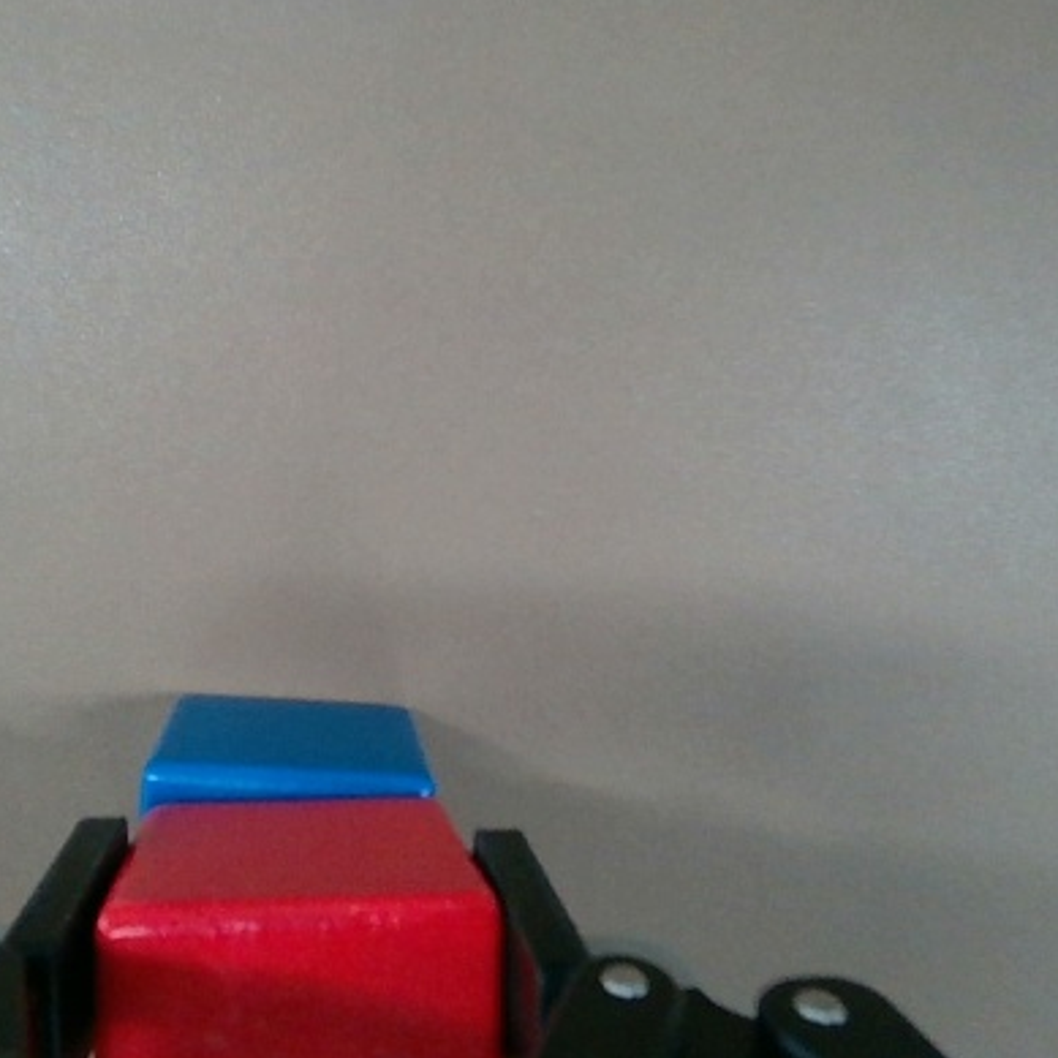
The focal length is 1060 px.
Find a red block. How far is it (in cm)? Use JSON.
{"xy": [292, 966], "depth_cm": 13.2}
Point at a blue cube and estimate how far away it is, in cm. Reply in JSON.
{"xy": [286, 752], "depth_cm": 18.8}
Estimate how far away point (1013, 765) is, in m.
0.235
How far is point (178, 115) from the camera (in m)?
0.217
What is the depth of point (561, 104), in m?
0.221
